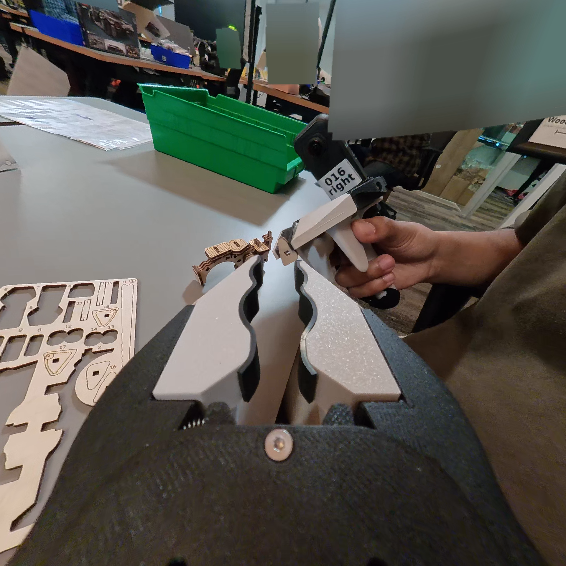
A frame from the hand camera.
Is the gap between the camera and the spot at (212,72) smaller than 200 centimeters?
no

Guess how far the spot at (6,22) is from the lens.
Approximately 203.2 centimeters.

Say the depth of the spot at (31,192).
Somewhere near 28.4 centimeters.

